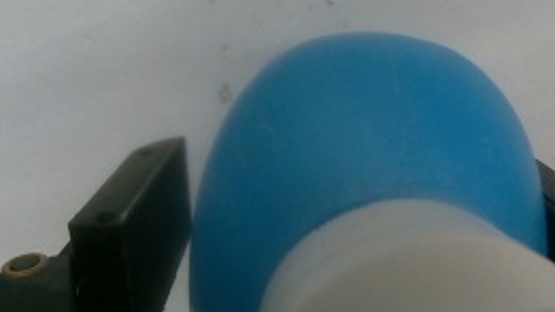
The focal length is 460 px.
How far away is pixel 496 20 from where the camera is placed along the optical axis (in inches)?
8.49

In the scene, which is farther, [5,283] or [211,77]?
[211,77]

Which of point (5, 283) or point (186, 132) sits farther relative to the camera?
point (186, 132)

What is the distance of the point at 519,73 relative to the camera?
220mm

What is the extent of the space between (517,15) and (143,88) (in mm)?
180

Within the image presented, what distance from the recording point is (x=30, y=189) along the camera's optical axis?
22.5cm

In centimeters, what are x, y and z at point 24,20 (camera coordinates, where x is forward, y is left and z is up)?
(21.1, 11.6, 6.2)

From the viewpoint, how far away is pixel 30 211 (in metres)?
0.227

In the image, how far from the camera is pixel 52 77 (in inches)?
8.50

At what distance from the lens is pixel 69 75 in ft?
0.708

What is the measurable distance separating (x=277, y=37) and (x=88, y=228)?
0.528 feet

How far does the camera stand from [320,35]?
215mm

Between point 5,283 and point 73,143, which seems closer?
point 5,283

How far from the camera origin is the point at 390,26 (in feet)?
0.708

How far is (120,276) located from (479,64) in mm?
200

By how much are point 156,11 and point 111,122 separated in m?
0.056

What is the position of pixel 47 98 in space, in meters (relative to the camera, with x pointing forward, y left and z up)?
(0.217, 0.108, 0.027)

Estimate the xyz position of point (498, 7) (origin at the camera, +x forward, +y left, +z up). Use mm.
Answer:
(215, -104, 70)

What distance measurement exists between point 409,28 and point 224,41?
0.087 metres

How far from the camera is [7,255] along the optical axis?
23.0 cm
